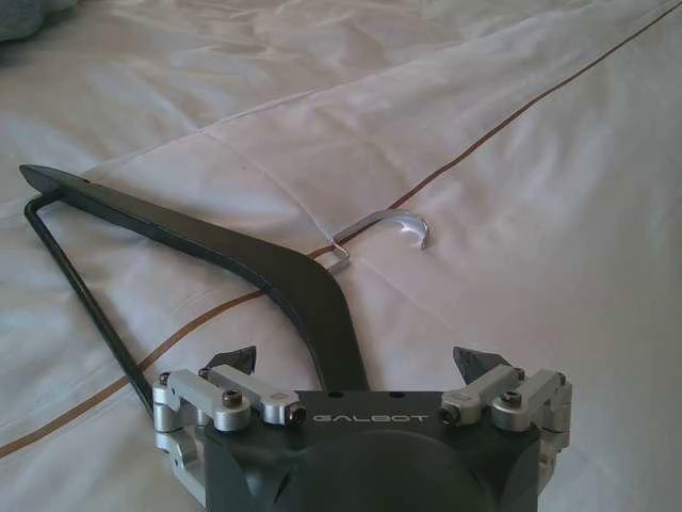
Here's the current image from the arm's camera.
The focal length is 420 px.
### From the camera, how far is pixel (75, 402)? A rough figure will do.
224 mm

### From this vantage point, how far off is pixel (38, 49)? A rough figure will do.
456 mm

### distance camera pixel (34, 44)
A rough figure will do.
462 mm

